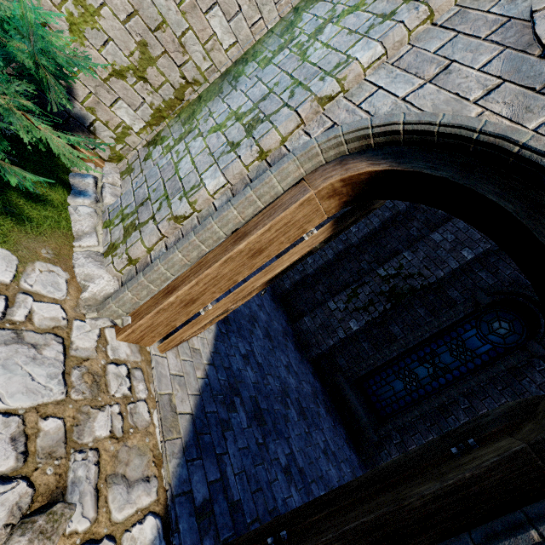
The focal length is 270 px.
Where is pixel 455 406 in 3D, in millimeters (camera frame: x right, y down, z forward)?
(3621, 2659, 5402)

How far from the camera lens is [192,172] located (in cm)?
246

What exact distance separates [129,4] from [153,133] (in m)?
1.24

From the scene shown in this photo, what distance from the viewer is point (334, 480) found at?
4129 mm

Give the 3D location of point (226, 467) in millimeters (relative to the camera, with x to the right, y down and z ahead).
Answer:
(-417, 1790, 2496)

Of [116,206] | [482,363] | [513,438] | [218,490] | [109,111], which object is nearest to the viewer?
[513,438]

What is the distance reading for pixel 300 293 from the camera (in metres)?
7.98

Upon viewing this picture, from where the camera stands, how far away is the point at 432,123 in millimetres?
1496

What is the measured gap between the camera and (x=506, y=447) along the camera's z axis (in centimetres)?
108

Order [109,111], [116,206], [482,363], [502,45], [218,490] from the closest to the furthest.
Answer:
[502,45] → [218,490] → [116,206] → [109,111] → [482,363]

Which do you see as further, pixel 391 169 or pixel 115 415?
pixel 115 415

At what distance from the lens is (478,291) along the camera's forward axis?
5711mm

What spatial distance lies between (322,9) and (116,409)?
426 centimetres

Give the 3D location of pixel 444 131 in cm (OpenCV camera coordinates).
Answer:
(93, -76, 146)

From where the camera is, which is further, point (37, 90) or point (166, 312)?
point (37, 90)

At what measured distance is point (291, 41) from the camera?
2.96 m

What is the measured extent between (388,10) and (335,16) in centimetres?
52

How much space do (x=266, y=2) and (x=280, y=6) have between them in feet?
0.62

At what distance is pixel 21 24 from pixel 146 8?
1.59 meters

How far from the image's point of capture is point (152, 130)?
365cm

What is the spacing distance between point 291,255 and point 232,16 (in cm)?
296

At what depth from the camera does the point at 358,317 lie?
665cm
